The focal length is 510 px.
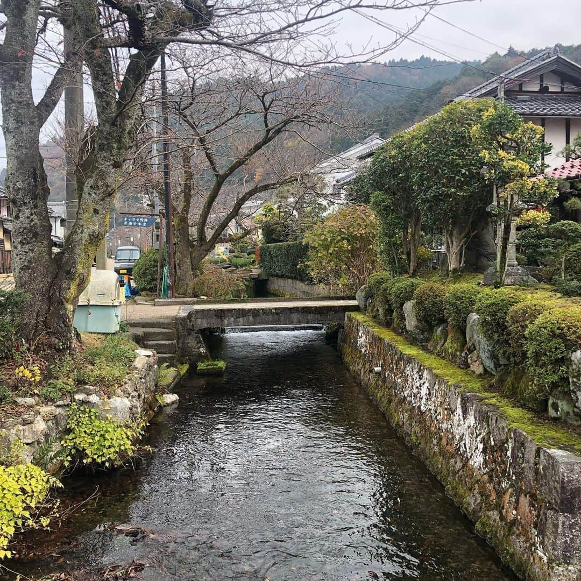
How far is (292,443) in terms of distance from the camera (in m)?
7.84

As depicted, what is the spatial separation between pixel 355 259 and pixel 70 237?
11.3 m

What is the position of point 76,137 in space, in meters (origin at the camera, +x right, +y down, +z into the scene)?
(-4.42, -3.16, 10.52)

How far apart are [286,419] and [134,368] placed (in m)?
2.77

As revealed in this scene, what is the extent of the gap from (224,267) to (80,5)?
2472 cm

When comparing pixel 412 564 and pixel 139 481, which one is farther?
pixel 139 481

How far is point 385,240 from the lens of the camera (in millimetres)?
13984

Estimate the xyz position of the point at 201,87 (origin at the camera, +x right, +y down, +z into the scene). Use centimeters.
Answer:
(-186, -425, 1068)

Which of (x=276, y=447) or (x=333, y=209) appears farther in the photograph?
(x=333, y=209)

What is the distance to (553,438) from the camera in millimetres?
4363

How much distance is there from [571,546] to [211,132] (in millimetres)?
9896

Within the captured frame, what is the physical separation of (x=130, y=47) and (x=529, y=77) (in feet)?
52.0

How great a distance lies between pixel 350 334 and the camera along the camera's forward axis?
13516mm

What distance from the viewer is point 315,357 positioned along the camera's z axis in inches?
574

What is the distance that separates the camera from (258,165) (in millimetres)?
20531

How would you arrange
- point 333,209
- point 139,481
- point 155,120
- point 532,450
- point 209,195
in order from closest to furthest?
point 532,450 < point 139,481 < point 155,120 < point 209,195 < point 333,209

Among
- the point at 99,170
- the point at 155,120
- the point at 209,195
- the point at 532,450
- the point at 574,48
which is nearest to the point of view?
the point at 532,450

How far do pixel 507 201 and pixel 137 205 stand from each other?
22366 millimetres

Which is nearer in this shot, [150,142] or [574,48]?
[150,142]

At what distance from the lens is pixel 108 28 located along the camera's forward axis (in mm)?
7859

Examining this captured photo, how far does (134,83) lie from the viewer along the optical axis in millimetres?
7836

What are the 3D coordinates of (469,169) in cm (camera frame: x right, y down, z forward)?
(372, -251, 1056)

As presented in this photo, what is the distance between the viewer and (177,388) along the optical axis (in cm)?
1128
